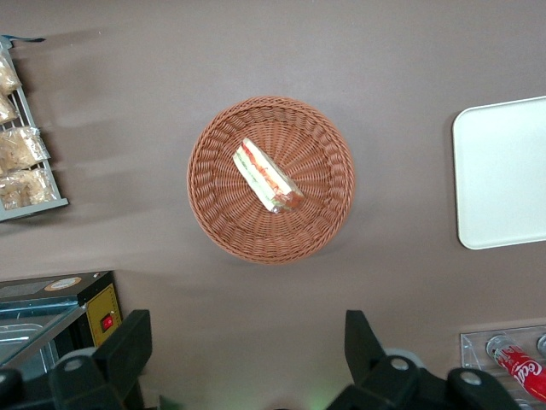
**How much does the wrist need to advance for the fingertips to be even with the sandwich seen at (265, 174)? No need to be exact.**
Something like 39 centimeters.

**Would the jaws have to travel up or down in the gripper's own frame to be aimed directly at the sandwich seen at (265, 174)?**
Move the gripper up.

